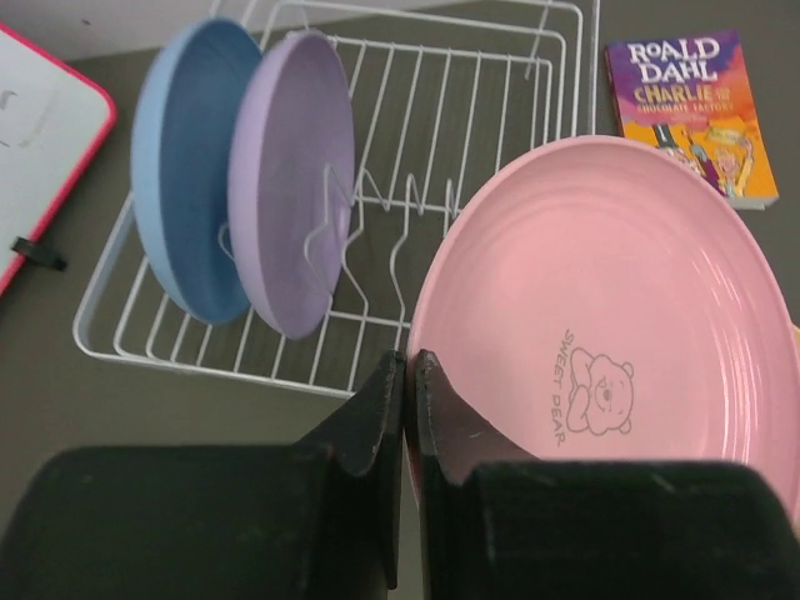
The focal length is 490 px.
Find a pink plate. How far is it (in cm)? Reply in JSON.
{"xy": [601, 309], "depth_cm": 20.3}
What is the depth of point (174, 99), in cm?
27.0
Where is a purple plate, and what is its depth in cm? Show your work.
Location: (293, 131)
Edges: (291, 36), (291, 338)
Apparent span = 338 - 36 = 302 px
True span: about 17.7 cm
Depth = focal length * true span / apparent span = 490 * 17.7 / 302 = 28.7 cm
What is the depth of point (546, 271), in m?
0.192
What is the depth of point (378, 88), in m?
0.501
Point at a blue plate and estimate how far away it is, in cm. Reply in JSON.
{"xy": [198, 78], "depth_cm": 30.0}
